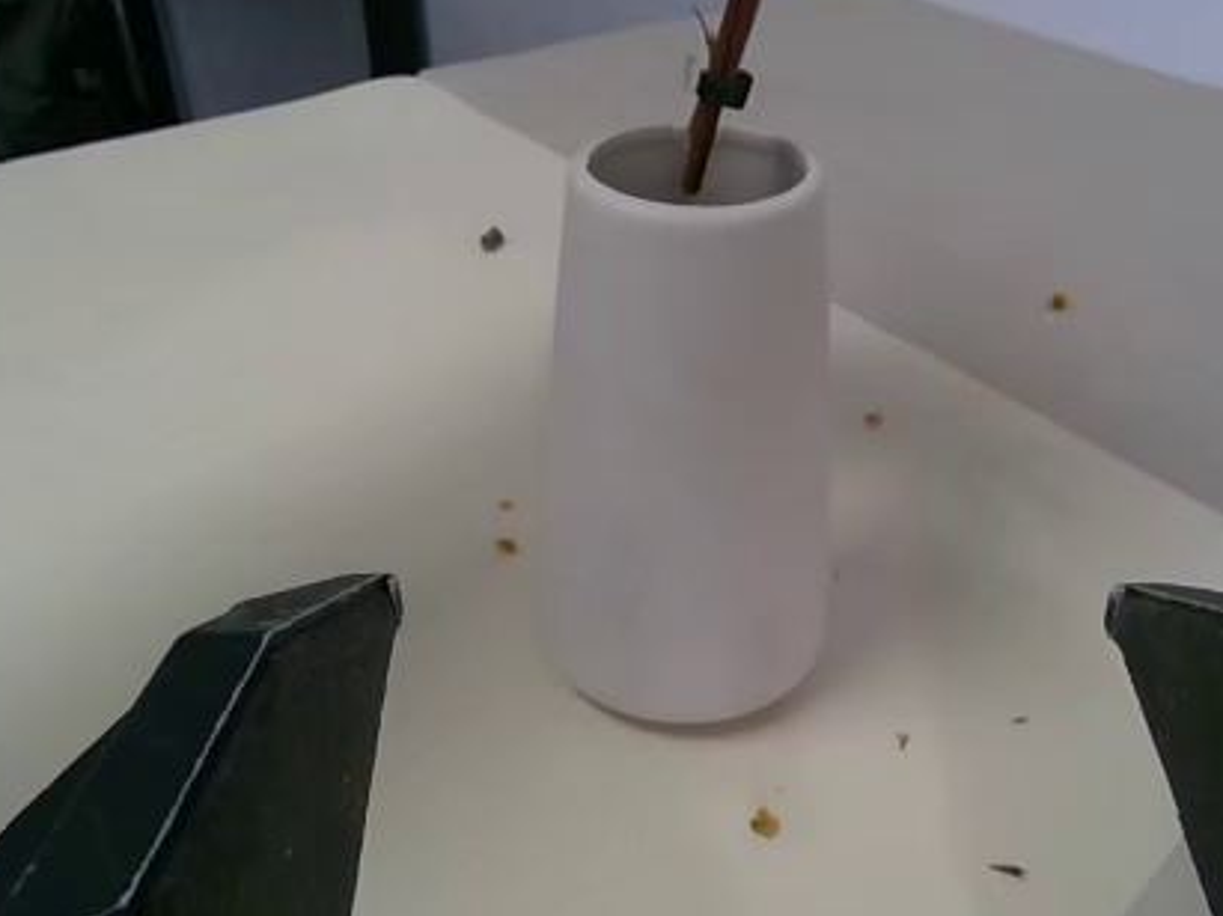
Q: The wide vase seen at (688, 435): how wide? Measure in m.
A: 0.065 metres
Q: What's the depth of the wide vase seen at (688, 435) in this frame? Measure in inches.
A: 10.0 inches
